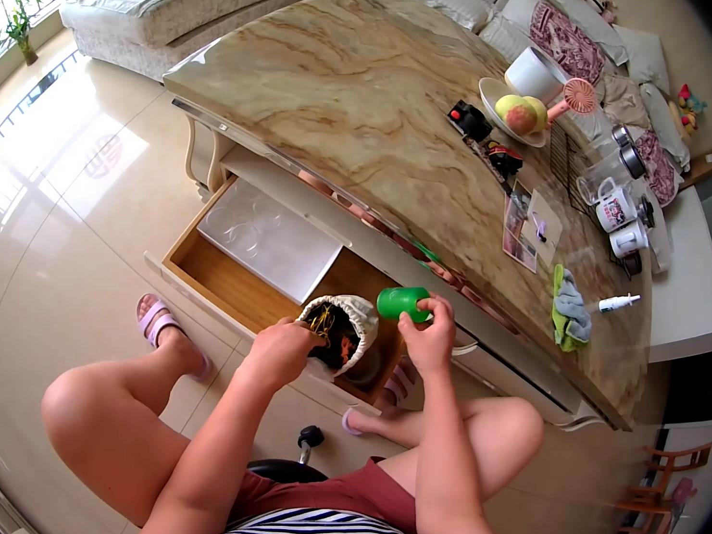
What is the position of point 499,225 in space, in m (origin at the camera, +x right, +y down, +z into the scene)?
(0.217, -0.063, 0.405)

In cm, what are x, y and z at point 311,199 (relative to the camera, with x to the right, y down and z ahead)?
(-8.1, -12.6, 54.2)

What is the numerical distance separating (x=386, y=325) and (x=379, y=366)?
0.08 metres

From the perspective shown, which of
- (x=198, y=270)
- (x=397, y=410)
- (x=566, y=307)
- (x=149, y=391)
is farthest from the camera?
(x=397, y=410)

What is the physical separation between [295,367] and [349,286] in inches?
11.45

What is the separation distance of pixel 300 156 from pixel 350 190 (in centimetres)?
7.9

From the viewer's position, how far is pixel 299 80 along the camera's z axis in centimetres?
36.8

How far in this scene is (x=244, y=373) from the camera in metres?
0.31

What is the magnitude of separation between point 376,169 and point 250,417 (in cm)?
33.3

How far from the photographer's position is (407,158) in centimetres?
38.3

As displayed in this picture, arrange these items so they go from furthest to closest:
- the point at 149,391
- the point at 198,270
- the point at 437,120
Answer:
the point at 198,270 → the point at 437,120 → the point at 149,391

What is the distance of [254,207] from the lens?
0.56 m

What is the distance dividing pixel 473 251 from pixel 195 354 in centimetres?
59.2

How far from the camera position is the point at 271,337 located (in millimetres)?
358

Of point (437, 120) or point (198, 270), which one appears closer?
point (437, 120)

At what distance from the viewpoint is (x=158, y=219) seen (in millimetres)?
665

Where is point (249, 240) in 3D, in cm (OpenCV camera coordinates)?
(-20.9, -5.3, 56.0)

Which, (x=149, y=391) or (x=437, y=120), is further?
(x=437, y=120)

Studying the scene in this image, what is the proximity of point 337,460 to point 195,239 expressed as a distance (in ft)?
2.15

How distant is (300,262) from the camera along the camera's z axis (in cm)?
60.2

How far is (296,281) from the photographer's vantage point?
0.59 m

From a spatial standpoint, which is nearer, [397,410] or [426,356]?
[426,356]

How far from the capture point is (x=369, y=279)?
0.62 meters
